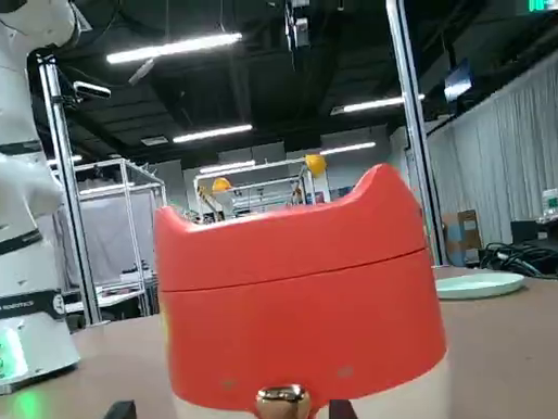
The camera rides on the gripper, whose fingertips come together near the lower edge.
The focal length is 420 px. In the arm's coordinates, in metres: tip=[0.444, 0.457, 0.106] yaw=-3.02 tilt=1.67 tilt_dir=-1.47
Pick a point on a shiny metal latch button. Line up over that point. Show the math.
Shiny metal latch button: at (283, 408)
Where the gripper would land: below the image
Gap right in the image: about 0.017 m
Gap up in the image: about 0.034 m
Image right, in the arm's axes = (cos(yaw), sin(yaw)) = (cos(-3.02), sin(-3.02)) = (-0.993, -0.121)
Image up, in the arm's axes = (-sin(yaw), cos(yaw)) = (0.121, -0.993)
Move = gap right * image right + gap up * image up = 0.017 * (-0.993, -0.121) + 0.034 * (0.121, -0.993) = (-0.013, -0.036) m
Target = tip + move = (0.444, 0.457) + (-0.013, -0.036) = (0.431, 0.421) m
Distance to move = sqrt((-0.013)^2 + (-0.036)^2) = 0.038 m
Lined up before the move (within 0.02 m)? 0.038 >= 0.02, so no
